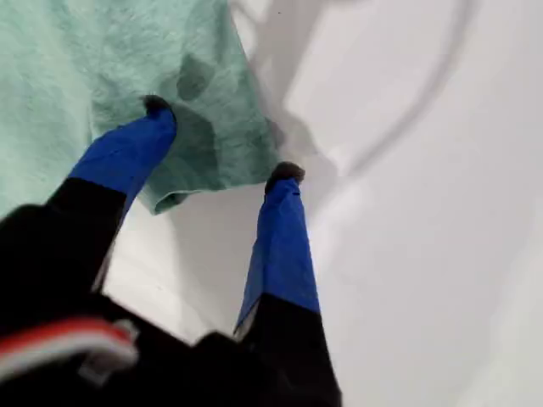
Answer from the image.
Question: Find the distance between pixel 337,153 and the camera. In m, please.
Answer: I'd estimate 0.171 m.

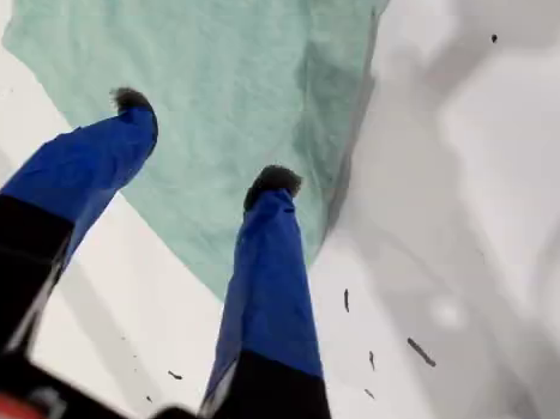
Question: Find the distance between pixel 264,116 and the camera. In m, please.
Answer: I'd estimate 0.288 m.

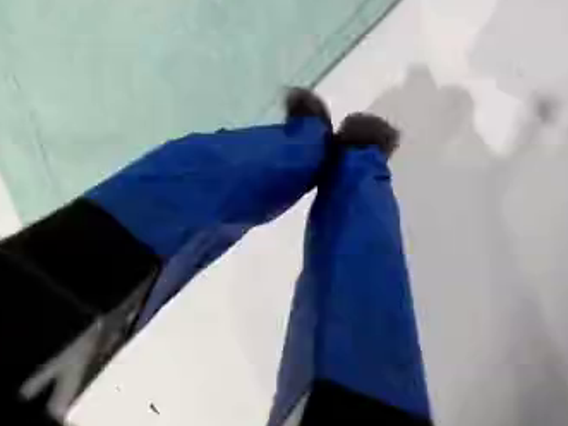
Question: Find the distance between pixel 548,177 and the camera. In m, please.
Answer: I'd estimate 0.155 m.

